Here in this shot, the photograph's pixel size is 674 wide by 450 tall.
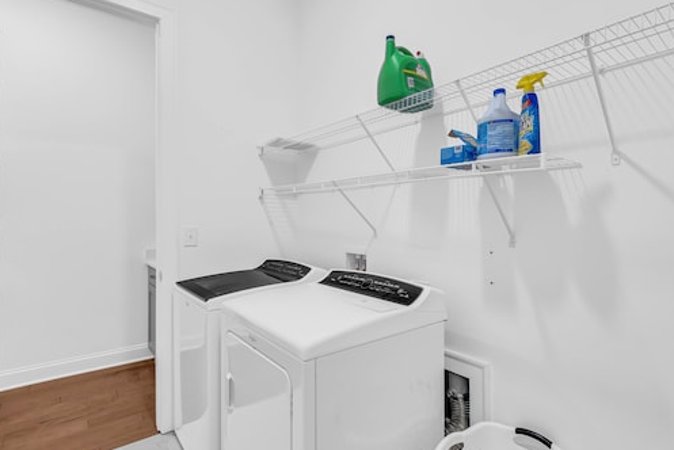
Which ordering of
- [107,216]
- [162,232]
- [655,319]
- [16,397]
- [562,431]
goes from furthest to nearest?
1. [107,216]
2. [16,397]
3. [162,232]
4. [562,431]
5. [655,319]

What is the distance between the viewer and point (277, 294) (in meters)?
1.60

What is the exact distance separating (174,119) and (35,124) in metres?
1.67

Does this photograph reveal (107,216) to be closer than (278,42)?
No

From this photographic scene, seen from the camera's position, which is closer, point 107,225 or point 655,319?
point 655,319

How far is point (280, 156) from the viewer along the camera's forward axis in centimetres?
246

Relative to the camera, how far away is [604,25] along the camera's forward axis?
1.02m

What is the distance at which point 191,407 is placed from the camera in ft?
6.11

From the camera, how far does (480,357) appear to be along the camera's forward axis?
54.8 inches

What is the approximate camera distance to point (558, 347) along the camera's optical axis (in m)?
1.16

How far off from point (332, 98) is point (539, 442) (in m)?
1.99

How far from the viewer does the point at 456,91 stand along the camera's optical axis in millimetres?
1413

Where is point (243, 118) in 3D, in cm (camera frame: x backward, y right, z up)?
(-231, -62, 71)

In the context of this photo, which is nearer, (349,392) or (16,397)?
(349,392)

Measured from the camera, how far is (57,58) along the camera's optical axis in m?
2.93

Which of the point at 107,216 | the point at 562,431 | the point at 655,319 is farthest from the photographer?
the point at 107,216

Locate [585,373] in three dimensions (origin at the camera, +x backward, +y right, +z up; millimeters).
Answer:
(-1093, 810, -481)

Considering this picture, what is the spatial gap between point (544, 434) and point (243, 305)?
1214 millimetres

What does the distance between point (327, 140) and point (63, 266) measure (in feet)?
8.25

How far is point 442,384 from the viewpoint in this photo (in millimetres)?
1384

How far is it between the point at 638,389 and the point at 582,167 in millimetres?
688

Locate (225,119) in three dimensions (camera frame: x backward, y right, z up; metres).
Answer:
(-2.24, -0.71, 0.68)

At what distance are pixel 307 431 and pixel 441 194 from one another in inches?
41.8
